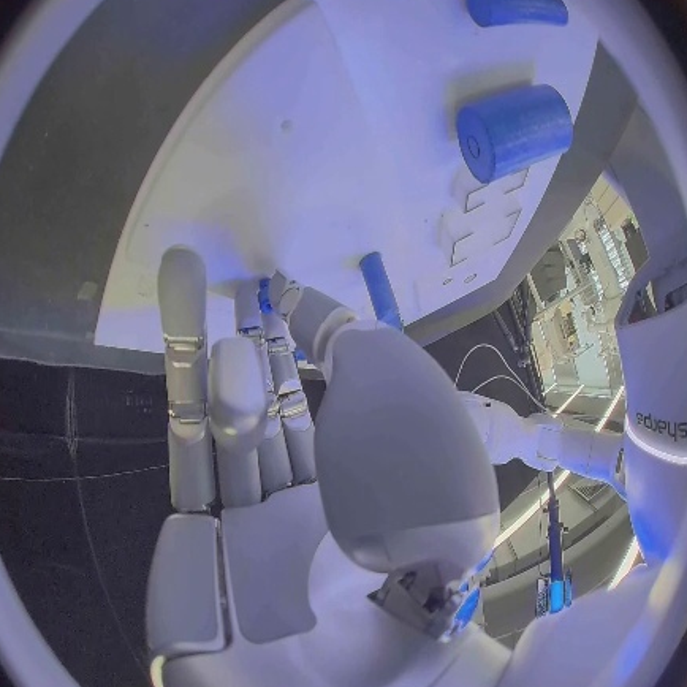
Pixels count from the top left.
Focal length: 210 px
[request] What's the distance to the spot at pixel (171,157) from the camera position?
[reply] 51 millimeters.
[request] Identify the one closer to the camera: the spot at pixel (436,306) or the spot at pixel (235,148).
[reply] The spot at pixel (235,148).
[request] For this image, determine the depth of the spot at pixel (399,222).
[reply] 142 millimeters.
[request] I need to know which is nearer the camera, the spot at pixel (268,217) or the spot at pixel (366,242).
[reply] The spot at pixel (268,217).
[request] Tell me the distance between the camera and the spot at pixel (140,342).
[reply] 142 millimeters.
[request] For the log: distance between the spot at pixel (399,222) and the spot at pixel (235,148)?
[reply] 113 millimeters.
